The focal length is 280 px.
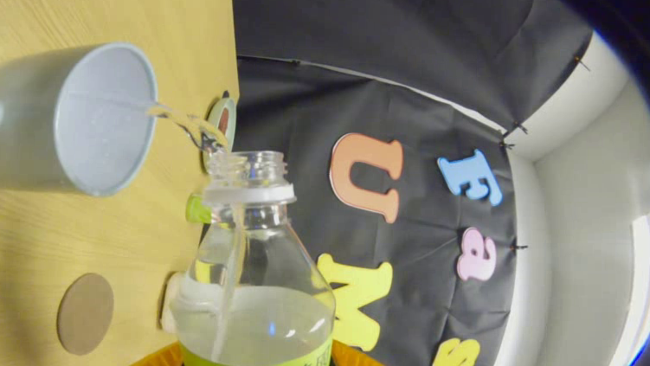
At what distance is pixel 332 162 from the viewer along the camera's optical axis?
0.890 metres

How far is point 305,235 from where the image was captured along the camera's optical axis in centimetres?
78.6

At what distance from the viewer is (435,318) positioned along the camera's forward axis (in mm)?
832

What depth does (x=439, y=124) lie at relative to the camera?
1.111m

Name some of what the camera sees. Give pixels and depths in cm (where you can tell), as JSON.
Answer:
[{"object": "clear bottle", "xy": [255, 317]}, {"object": "thin stream", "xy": [182, 118]}, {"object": "round brown coaster", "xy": [86, 313], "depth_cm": 20.3}, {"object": "pale grey cup", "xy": [65, 118]}]

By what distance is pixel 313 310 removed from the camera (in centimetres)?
8.5

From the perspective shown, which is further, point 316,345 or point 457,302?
point 457,302

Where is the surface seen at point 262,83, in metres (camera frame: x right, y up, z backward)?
(-0.196, 0.410, -0.912)

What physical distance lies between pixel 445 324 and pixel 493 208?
0.607 metres

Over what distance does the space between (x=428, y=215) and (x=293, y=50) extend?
82.4cm

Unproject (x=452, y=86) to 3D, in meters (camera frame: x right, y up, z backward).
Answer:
(0.573, 0.499, -1.050)

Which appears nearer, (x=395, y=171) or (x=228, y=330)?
(x=228, y=330)

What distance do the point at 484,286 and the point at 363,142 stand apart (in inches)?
32.34

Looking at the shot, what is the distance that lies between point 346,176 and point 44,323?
0.851 m

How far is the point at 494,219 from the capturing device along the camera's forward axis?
107.1 centimetres

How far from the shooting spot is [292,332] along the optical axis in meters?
0.077

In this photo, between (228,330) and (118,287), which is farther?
(118,287)

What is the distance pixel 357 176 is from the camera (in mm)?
903
